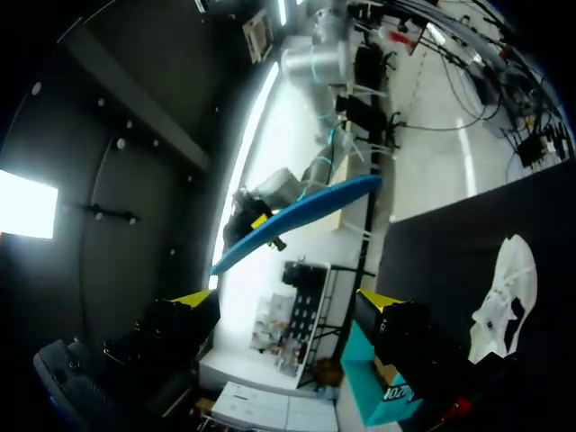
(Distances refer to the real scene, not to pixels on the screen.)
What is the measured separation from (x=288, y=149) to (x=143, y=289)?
3.42 meters

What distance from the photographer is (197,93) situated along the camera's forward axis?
2.37m

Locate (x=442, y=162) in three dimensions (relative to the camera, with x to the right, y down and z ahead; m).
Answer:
(1.466, -0.556, 1.303)

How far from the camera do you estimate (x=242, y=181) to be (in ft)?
10.89

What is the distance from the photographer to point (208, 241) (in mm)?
3013

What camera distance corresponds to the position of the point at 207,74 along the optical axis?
2.39 metres

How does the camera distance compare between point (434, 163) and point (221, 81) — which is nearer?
point (434, 163)

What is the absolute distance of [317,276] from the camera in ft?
8.92

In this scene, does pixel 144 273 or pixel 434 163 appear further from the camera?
pixel 144 273

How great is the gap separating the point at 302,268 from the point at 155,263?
230.5 centimetres

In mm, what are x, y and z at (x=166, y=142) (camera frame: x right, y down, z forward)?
(-1481, -957, 1836)

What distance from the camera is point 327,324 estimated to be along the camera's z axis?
2995mm

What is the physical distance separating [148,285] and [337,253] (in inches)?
123.07

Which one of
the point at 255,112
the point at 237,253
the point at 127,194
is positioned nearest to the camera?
the point at 237,253

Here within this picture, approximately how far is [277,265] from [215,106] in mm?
3240

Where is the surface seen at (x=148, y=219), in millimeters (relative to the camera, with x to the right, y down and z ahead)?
(-1947, -25, 2143)

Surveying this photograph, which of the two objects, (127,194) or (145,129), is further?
(127,194)

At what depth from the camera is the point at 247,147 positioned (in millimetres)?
3181

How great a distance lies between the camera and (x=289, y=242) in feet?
10.30

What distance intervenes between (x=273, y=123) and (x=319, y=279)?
9.779 feet

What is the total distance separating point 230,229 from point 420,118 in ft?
8.22

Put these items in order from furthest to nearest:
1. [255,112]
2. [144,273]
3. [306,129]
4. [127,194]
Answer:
[306,129] > [255,112] > [144,273] > [127,194]

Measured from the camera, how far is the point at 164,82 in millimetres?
1592
